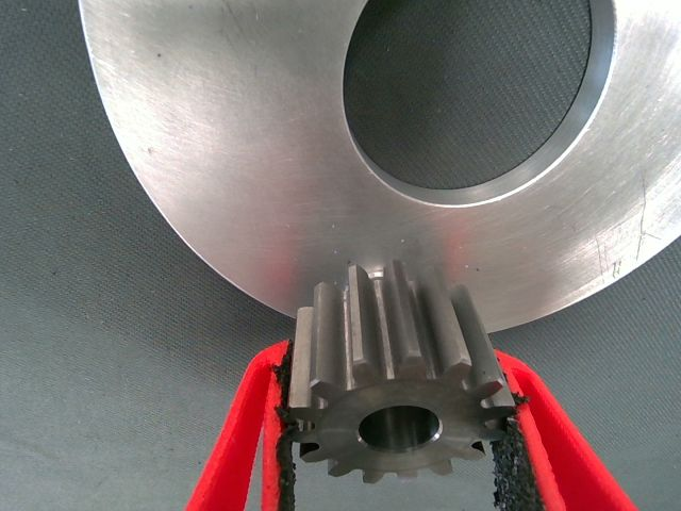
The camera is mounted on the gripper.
To bring the toothed steel gear at pixel x=400, y=391 horizontally closer to the disc at pixel x=220, y=91, is moving it leftward in the image the wrong way?
Answer:
No
If I exchange the positions of the disc at pixel x=220, y=91 and the toothed steel gear at pixel x=400, y=391, which way does the toothed steel gear at pixel x=400, y=391 travel in this photo, right or left?
Answer:
Left
In pixel coordinates where y counts downward from the top row, which of the disc at pixel x=220, y=91 or the toothed steel gear at pixel x=400, y=391 has the larger y value?
Answer:
The toothed steel gear
